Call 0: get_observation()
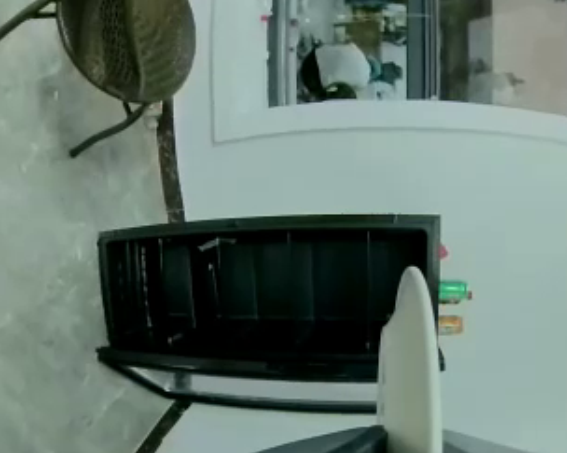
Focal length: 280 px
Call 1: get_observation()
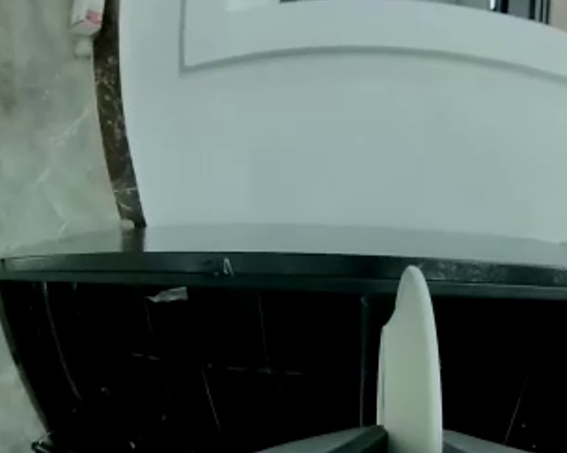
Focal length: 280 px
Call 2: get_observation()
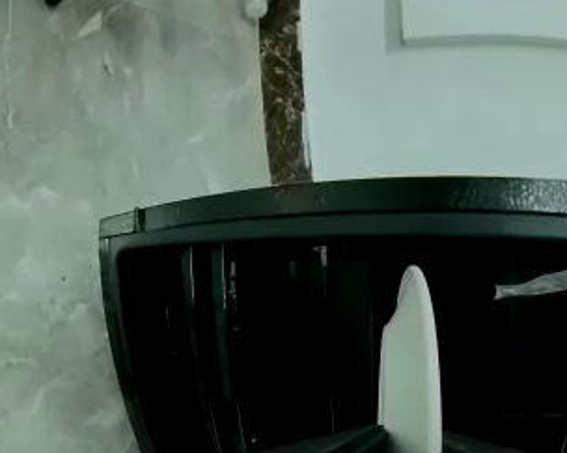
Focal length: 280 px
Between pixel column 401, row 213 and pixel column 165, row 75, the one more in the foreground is pixel column 401, row 213.
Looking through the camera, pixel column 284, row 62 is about 545 millimeters away.
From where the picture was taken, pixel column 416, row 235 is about 137 millimeters away.
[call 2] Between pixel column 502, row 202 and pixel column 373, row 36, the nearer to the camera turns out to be pixel column 502, row 202.
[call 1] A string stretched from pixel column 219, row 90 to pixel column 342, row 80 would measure 240 millimeters.
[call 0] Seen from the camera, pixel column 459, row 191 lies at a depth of 832 millimeters.
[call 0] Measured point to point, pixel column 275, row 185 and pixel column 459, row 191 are 640 millimeters apart.
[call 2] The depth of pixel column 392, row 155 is 466 millimeters.
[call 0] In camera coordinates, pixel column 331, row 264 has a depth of 878 millimeters.
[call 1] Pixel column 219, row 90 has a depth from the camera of 584 millimeters.
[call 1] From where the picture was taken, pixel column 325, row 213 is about 572 millimeters away.
